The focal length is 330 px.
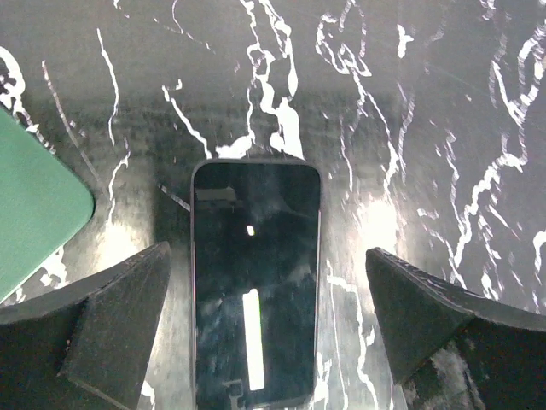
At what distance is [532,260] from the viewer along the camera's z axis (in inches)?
8.85

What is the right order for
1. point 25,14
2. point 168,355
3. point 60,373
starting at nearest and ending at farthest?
point 60,373 < point 25,14 < point 168,355

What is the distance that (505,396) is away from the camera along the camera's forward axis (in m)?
0.065

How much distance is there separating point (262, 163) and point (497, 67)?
0.156 metres

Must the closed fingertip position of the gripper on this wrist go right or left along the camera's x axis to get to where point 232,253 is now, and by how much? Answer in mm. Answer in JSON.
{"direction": "left", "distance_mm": 21}

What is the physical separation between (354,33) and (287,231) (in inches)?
4.51

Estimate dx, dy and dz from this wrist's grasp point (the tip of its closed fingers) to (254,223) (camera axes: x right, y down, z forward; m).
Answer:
(-0.009, -0.011, 0.035)

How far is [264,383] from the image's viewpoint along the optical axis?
19.8 centimetres

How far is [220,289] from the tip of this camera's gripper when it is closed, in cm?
5.3

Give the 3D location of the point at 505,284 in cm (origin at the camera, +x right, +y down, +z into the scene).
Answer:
(15.7, 5.2, 22.3)

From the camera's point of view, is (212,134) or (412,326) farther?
(212,134)

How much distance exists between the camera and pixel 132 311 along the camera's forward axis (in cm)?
10.6

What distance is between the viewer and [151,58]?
0.164 metres

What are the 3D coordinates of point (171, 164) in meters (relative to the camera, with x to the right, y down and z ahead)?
(-0.054, -0.023, 0.173)

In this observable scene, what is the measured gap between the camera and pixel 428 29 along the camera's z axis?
0.188 meters

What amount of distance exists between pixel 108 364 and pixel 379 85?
182 mm

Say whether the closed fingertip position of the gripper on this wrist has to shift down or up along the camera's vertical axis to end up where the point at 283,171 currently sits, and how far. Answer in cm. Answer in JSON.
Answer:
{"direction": "up", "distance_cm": 4.0}

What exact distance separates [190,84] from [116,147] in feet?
0.162

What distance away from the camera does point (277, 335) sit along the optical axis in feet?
0.641

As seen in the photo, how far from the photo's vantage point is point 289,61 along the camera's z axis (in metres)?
0.177

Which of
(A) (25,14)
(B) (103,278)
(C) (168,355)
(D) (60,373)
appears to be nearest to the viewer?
(D) (60,373)

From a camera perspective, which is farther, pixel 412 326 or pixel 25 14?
pixel 25 14

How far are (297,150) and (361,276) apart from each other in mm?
85

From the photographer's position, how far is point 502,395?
0.066 m

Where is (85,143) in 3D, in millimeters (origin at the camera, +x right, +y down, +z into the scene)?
(-94, -32, 164)

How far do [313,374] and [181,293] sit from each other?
9.6 centimetres

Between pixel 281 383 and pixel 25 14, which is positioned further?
pixel 281 383
